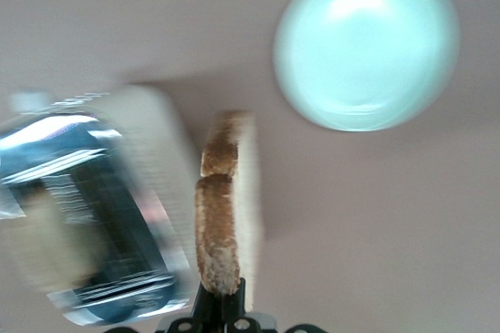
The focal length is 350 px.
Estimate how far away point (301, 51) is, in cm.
44.7
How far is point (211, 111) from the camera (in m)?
0.495
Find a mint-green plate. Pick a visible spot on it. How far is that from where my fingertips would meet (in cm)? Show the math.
Where the fingertips would meet: at (223, 298), depth ≈ 16.4 cm
Mint-green plate: at (365, 53), depth ≈ 44.6 cm
Ahead = object depth - fingertip depth = 44.6 - 16.4 = 28.2 cm
Right of the fingertips ≈ 16.2 cm
Down from the fingertips ≈ -20.3 cm
Straight-line distance = √(ahead² + right² + down²) = √(28.2² + 16.2² + (-20.3)²) = 38.3 cm
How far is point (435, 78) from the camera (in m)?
0.443
